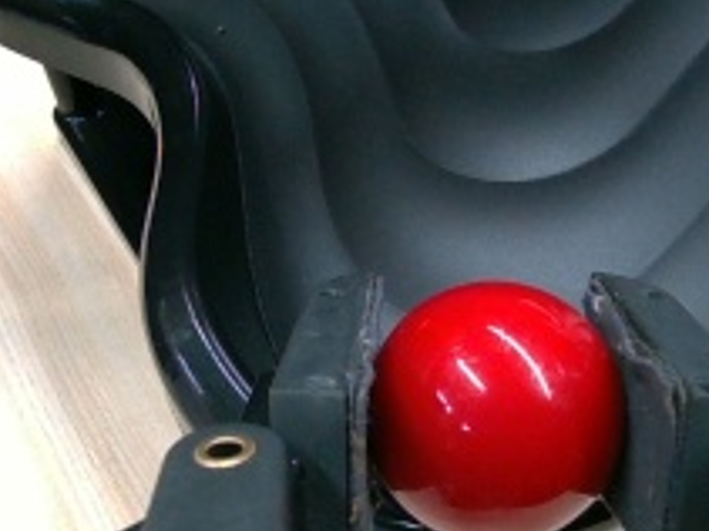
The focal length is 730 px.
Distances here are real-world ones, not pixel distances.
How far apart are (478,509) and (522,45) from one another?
13.9 cm

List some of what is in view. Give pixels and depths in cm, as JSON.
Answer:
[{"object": "red knob", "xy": [498, 408], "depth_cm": 8.1}]

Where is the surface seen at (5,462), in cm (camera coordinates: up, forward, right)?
(-6.1, 23.5, -10.8)

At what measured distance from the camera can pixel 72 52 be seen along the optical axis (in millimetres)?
178

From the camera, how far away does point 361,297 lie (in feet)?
0.32

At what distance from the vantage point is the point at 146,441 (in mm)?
237

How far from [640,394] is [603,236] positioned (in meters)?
0.08

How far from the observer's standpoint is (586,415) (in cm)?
8.2

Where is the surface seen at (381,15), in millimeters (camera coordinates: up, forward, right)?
(66, 196, 8)

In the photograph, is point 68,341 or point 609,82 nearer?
point 609,82

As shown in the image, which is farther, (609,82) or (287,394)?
(609,82)

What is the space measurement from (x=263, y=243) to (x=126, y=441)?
117 mm

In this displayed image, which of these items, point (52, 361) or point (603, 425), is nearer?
point (603, 425)

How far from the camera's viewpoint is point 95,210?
0.30 meters

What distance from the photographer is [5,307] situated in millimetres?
271

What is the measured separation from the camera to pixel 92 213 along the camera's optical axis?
0.30 metres

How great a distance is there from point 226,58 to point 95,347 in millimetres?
127

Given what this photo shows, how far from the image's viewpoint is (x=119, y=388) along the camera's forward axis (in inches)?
9.83
